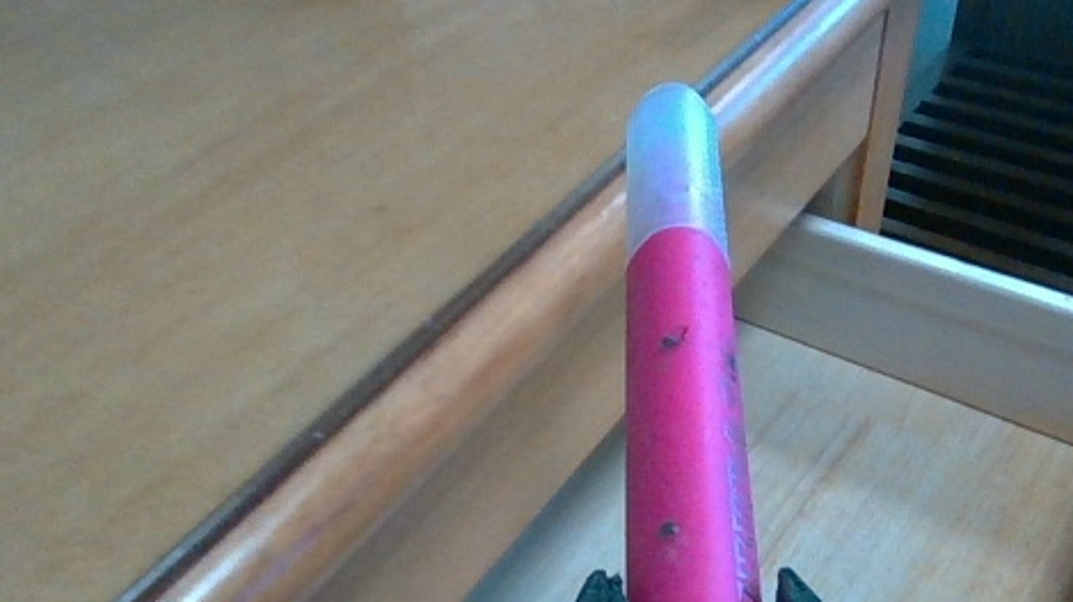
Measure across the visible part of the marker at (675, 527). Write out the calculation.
Actual size ≈ 1.4 cm
Opposite edges: (626, 529), (754, 525)
Apparent size = √((754 - 626)² + (529 - 525)²) = 128 px
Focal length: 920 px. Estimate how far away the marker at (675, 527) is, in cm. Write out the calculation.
Distance from the camera = focal length · actual size / apparent size = 920 · 1.4 / 128 = 10.1 cm
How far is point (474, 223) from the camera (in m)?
0.206
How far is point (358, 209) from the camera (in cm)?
21.4
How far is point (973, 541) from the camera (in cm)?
36.9
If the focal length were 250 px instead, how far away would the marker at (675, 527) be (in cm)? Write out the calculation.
Distance from the camera = focal length · actual size / apparent size = 250 · 1.4 / 128 = 2.7 cm
